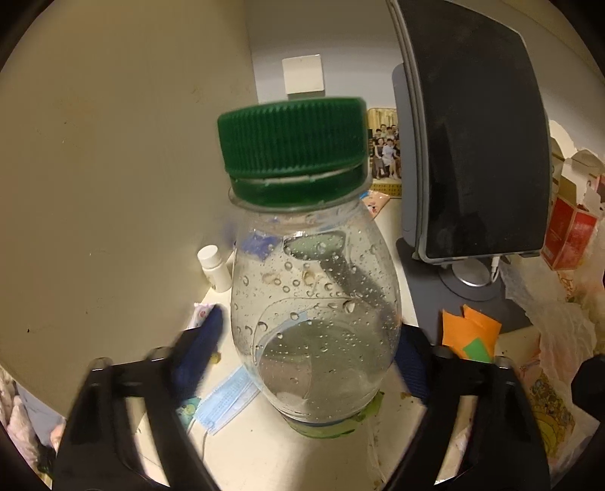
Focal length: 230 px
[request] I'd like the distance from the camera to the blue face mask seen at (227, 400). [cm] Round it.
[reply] Estimated at 18 centimetres.
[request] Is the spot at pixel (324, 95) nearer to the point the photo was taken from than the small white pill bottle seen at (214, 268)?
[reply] No
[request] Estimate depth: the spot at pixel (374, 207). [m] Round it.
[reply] 0.45 metres.
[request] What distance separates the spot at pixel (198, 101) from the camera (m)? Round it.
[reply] The camera is 0.26 metres from the spot at pixel (198, 101).
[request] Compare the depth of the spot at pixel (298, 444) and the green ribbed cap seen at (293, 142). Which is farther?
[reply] That would be the spot at pixel (298, 444).
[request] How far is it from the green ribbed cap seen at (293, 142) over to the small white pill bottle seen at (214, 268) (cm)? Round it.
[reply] My estimate is 28 centimetres.
